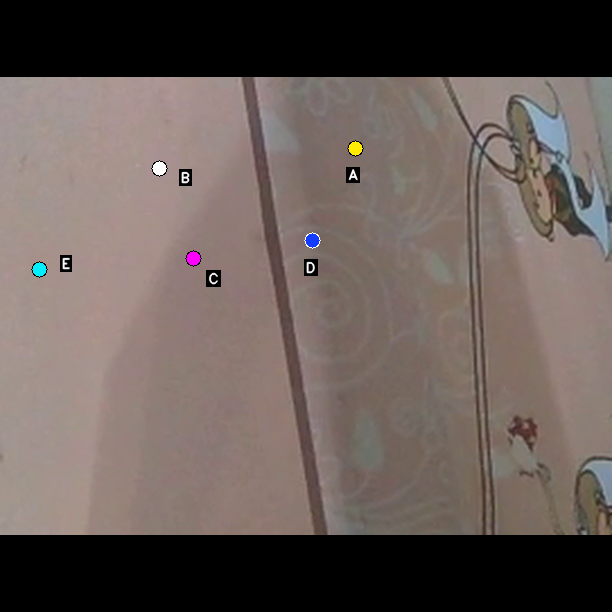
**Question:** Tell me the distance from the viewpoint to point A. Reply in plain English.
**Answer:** Measured from the camera, point A is 8.8 centimeters away.

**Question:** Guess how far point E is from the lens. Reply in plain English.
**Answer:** The camera sees point E at a depth of 10.4 centimeters.

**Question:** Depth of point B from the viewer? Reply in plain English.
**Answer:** The camera depth at point B is 9.0 centimeters.

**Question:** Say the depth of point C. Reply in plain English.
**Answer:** Point C is at a depth of 8.7 centimeters.

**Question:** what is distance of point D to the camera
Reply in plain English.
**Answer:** In this image, the depth of point D is roughly 8.0 centimeters.

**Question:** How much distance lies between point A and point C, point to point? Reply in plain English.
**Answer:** Measured point to point, point A and point C are 1.9 centimeters apart.

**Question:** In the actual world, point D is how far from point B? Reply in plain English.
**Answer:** From point D to point B it is 2.0 centimeters.

